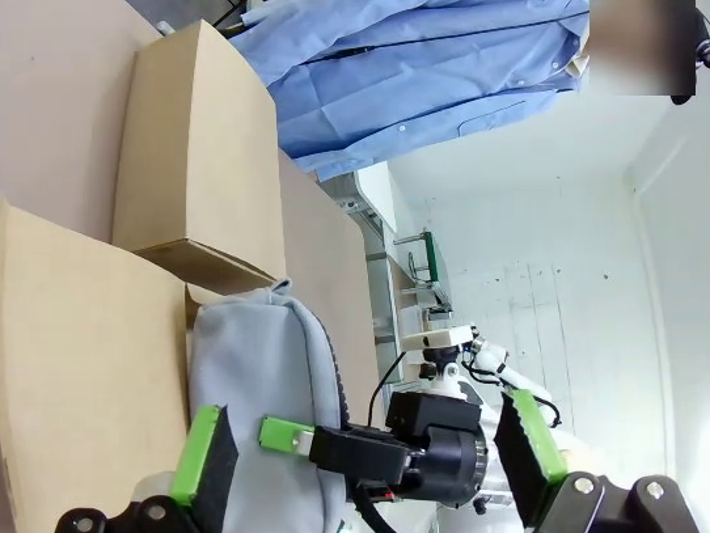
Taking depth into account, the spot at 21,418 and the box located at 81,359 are 5 cm apart.
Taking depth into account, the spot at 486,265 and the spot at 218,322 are 339 cm apart.
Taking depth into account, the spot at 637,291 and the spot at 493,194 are 138 cm apart.
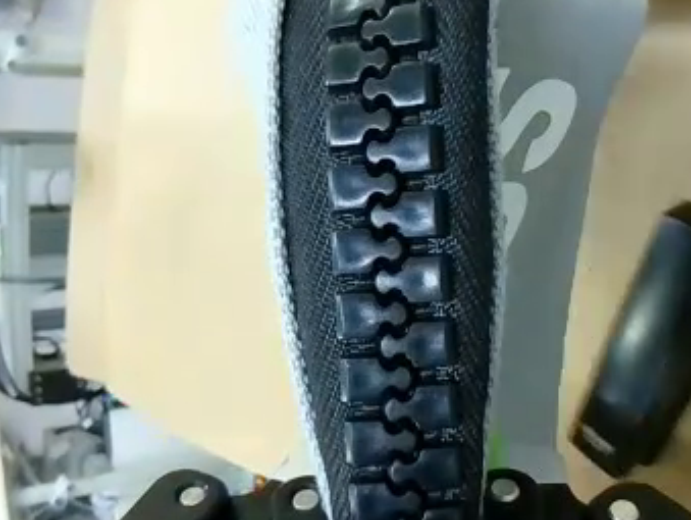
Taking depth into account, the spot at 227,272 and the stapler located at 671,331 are 20 cm apart.
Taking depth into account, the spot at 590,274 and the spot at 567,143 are 20 cm apart.
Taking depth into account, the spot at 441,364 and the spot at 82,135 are 38 cm apart.
